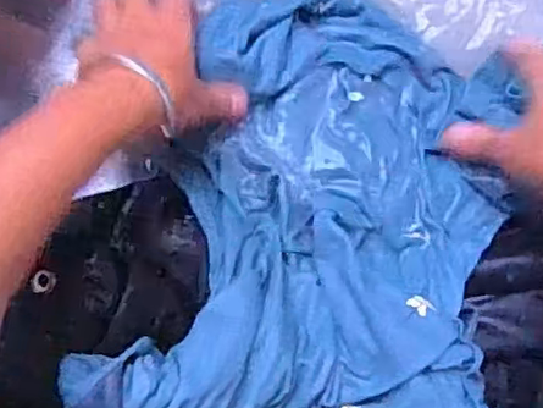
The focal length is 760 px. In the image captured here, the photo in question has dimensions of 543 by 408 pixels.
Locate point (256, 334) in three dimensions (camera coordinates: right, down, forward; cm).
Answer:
(-0.8, 7.2, 41.6)

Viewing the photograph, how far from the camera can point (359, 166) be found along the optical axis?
499 millimetres

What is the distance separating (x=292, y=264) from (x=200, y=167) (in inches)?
3.34

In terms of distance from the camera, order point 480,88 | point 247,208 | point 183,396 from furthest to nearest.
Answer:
point 480,88 → point 247,208 → point 183,396

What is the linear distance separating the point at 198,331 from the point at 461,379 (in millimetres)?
151

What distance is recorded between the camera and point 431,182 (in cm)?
50.9

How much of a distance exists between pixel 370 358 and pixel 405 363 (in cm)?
2.1

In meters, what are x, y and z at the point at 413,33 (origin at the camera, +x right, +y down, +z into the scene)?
(0.099, -0.118, 0.527)

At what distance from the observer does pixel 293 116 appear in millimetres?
504

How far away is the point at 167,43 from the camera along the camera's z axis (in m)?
0.425

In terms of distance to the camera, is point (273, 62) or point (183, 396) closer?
point (183, 396)

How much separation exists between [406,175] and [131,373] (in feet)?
0.747

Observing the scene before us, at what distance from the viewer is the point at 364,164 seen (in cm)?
50.0

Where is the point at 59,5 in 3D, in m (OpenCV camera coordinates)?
(-0.134, -0.125, 0.496)

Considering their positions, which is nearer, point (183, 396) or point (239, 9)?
point (183, 396)

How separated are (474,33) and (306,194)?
17.0cm

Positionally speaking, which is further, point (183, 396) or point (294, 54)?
point (294, 54)

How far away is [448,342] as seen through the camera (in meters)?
0.430

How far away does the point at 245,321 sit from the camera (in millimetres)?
415

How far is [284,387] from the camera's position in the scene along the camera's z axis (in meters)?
0.417

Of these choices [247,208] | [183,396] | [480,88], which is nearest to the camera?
[183,396]

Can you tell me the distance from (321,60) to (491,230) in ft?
0.528

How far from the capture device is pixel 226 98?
0.487 m
